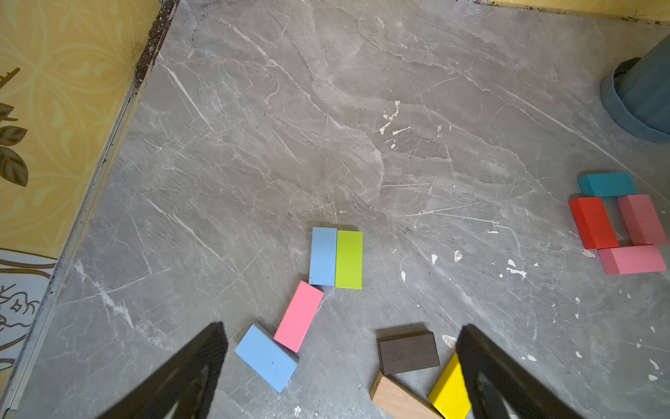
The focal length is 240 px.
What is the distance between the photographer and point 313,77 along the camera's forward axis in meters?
0.358

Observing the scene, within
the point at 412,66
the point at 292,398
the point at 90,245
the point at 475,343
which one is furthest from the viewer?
the point at 412,66

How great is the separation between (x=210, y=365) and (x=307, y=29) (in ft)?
1.447

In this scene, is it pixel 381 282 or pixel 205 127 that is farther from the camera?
pixel 205 127

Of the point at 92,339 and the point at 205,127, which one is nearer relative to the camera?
the point at 92,339

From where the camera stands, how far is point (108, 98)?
352 millimetres

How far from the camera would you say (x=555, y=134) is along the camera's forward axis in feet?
1.134

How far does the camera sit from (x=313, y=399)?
25.1cm

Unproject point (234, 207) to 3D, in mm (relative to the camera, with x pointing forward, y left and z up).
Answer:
(301, 126, 3)

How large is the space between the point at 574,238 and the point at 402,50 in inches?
13.68

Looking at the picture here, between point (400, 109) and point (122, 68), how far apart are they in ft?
1.415

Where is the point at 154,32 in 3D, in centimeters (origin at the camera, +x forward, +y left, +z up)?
(39.6, 30.4, 27.9)

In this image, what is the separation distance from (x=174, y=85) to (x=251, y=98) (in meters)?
0.113

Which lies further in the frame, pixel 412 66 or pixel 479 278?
pixel 412 66

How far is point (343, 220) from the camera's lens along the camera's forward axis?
11.87 inches

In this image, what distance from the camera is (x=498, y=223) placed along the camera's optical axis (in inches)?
12.07

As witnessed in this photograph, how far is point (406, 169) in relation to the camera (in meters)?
0.323

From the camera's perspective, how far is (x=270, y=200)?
1.001ft

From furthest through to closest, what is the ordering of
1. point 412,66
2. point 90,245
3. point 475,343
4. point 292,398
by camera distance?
point 412,66 > point 90,245 > point 292,398 > point 475,343

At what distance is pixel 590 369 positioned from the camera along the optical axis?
0.870ft

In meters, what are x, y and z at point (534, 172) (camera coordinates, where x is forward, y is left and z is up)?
(0.328, -0.276, 0.049)

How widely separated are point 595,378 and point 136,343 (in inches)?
19.52

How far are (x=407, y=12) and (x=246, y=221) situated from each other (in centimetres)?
42.0
